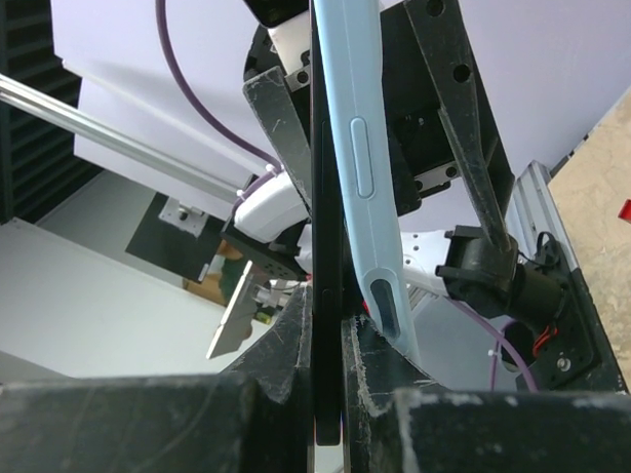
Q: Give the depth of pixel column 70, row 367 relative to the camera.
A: Pixel column 70, row 367 sits about 2.596 m away.
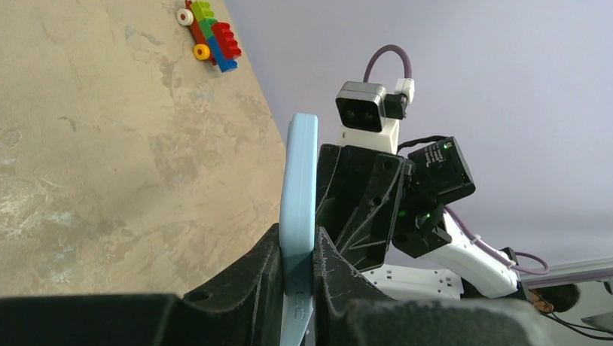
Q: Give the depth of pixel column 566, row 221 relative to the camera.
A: Pixel column 566, row 221 sits about 0.683 m away.
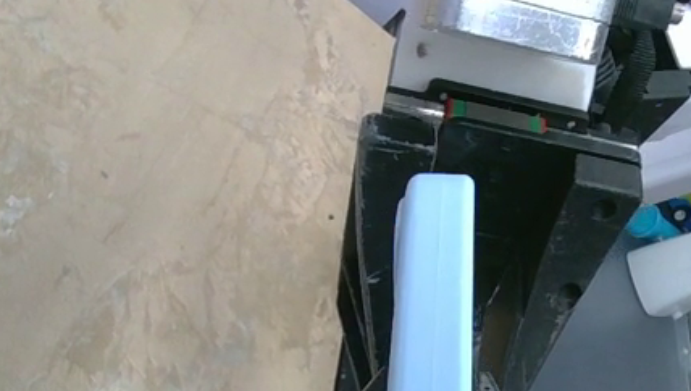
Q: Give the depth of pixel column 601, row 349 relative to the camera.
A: Pixel column 601, row 349 sits about 0.725 m away.
